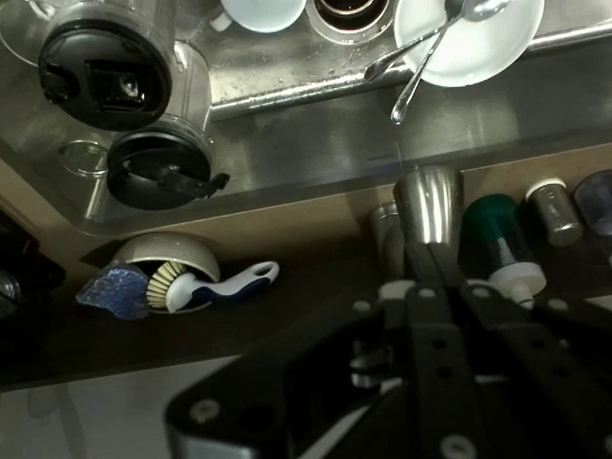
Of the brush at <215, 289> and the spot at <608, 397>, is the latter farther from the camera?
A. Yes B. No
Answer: B
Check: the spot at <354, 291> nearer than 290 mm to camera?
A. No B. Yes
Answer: A
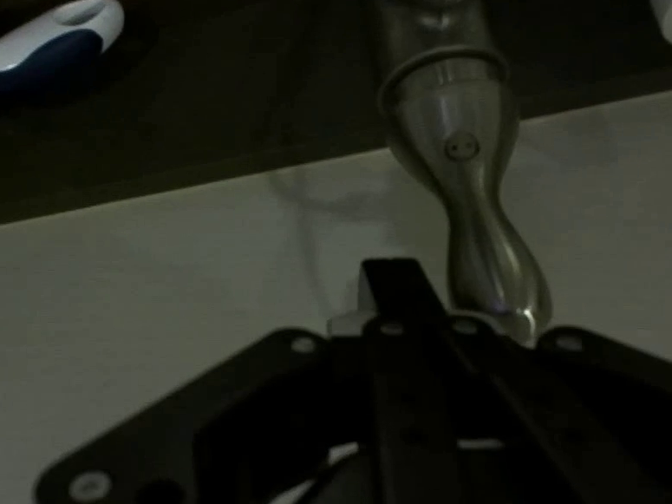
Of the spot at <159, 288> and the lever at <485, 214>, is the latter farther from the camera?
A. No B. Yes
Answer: A
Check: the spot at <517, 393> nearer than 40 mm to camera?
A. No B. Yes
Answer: A
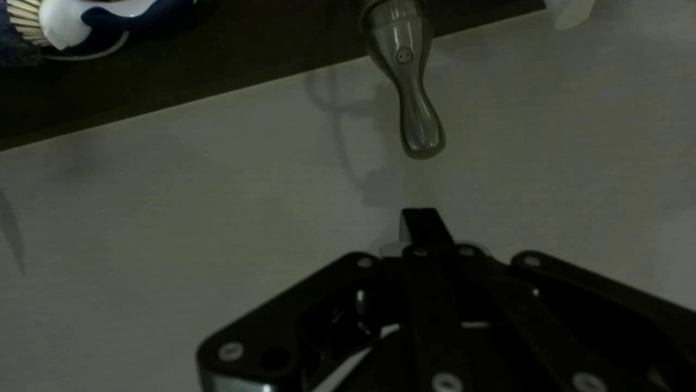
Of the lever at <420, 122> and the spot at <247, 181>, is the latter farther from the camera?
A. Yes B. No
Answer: A
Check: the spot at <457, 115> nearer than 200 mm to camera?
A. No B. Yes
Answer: A
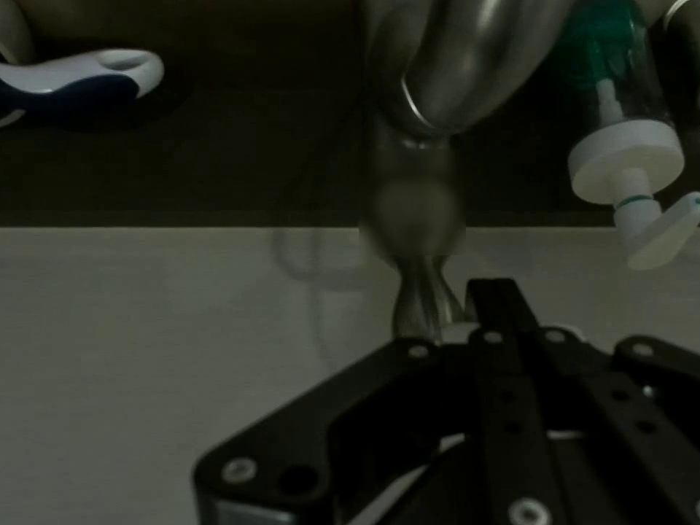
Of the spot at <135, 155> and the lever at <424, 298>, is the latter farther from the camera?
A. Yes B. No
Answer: B
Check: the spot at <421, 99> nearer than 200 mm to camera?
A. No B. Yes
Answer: B
